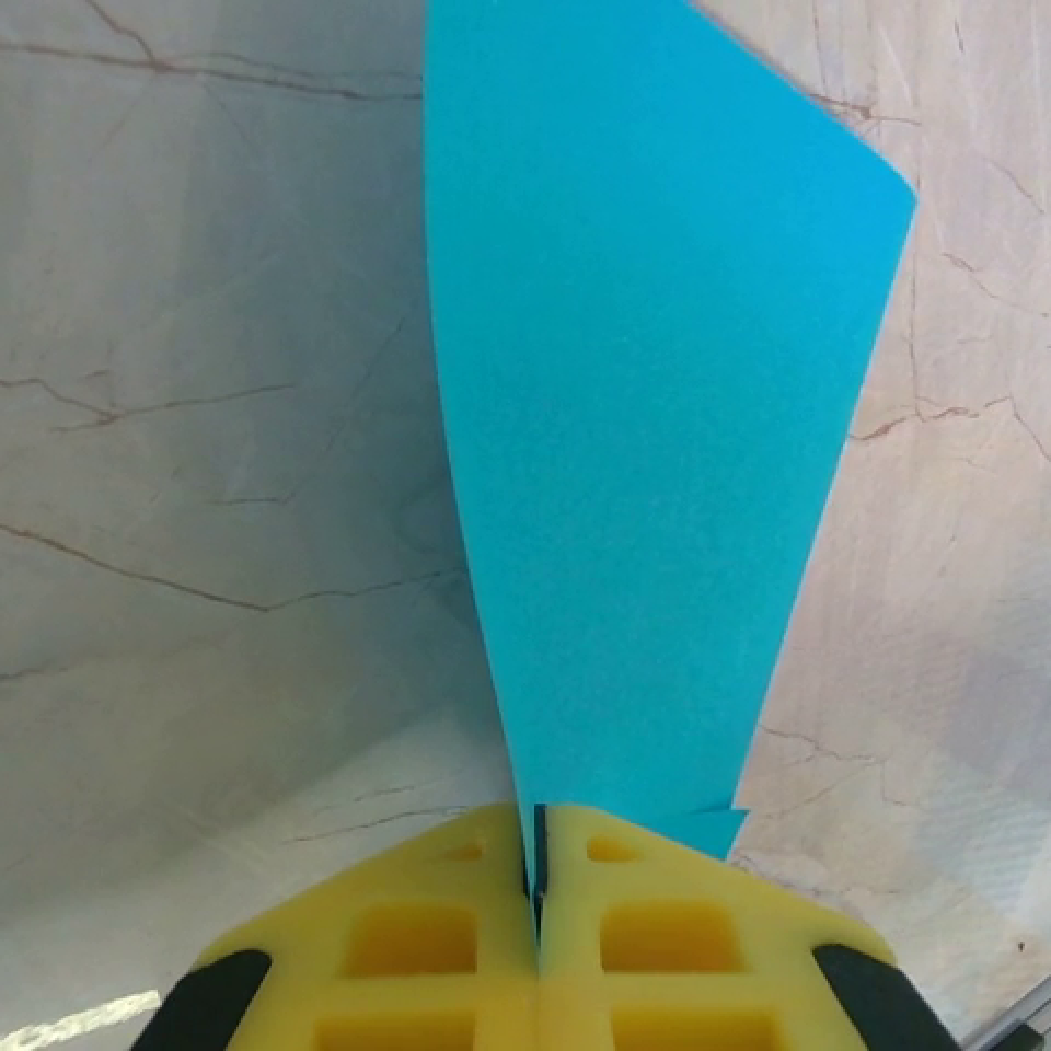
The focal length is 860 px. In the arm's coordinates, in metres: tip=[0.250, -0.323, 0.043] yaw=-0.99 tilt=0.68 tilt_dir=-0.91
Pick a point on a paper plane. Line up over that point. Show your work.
Paper plane: at (642, 439)
Where the gripper would land: (415, 744)
Error right in the image ≈ 0.035 m
Error up in the image ≈ 0.035 m
Image right, in the arm's axes = (cos(yaw), sin(yaw)) = (cos(-0.99), sin(-0.99)) = (0.549, -0.836)
Image up, in the arm's axes = (-sin(yaw), cos(yaw)) = (0.836, 0.549)
Move = error right × image right + error up × image up = 0.035 × (0.549, -0.836) + 0.035 × (0.836, 0.549) = (0.048, -0.010) m
Target = tip + move = (0.250, -0.323) + (0.048, -0.010) = (0.298, -0.333) m
Length of the move = √(0.048² + (-0.010)²) = 0.049 m
Lined up before moving (within 0.02 m)? 0.049 ≥ 0.02, so no
